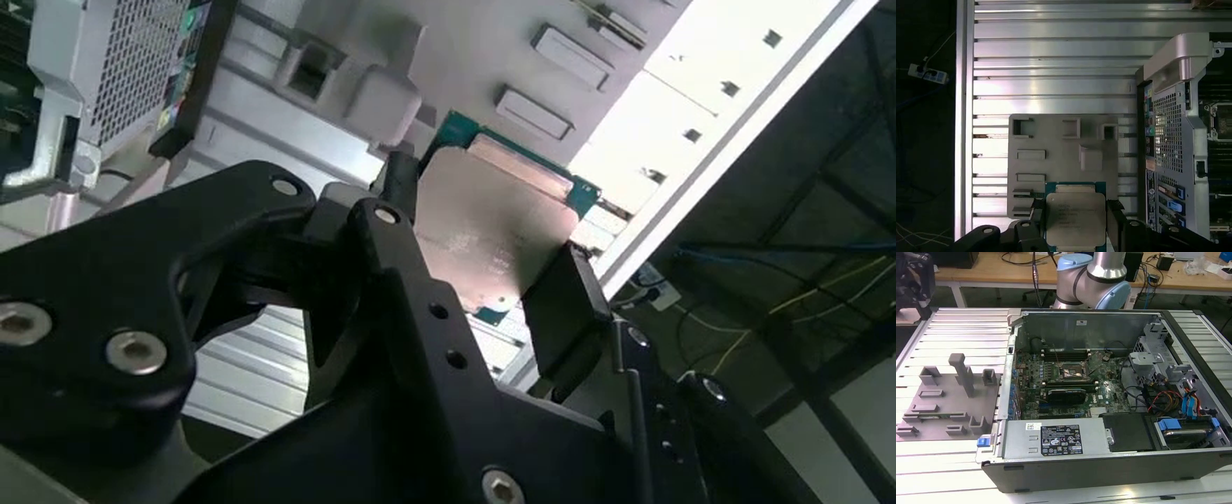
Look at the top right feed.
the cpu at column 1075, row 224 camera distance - 0.144 m
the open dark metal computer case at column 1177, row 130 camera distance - 0.285 m
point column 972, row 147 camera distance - 0.424 m
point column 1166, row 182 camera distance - 0.319 m
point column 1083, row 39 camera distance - 0.427 m
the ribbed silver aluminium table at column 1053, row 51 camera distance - 0.427 m
